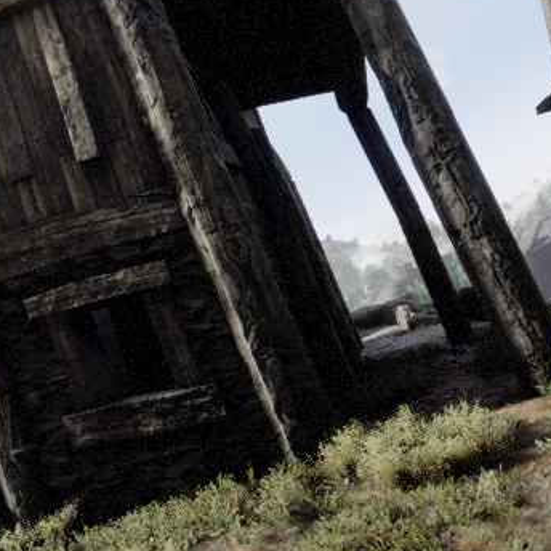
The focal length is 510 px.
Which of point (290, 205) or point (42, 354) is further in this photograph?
point (290, 205)

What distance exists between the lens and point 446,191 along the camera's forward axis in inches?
158

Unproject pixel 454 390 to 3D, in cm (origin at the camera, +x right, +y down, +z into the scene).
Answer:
(180, 115, 496)

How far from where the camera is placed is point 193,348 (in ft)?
14.8

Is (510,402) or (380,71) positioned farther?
(380,71)

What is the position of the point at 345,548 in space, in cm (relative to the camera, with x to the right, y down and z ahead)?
(36, 136, 250)

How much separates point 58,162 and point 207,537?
138 inches

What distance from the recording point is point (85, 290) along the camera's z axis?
4.65 meters

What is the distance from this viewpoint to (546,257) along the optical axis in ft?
153

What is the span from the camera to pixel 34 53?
5.07 m

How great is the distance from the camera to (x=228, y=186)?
4.56m

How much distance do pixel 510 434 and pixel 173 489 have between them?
9.23 feet

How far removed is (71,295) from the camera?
4679 mm

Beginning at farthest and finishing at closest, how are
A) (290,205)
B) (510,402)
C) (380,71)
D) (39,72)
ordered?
(290,205) → (39,72) → (380,71) → (510,402)

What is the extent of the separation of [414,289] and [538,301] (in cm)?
4330

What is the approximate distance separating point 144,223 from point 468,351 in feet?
15.6

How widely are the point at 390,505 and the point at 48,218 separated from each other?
3.82 m

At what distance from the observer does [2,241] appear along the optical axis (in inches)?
195

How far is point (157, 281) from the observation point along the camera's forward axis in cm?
451

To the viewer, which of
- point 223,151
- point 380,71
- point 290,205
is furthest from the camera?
point 290,205

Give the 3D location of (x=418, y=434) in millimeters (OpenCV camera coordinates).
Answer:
(1007, 1108, 3462)

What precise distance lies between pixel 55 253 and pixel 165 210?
1120 millimetres

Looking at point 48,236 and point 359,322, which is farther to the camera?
point 359,322
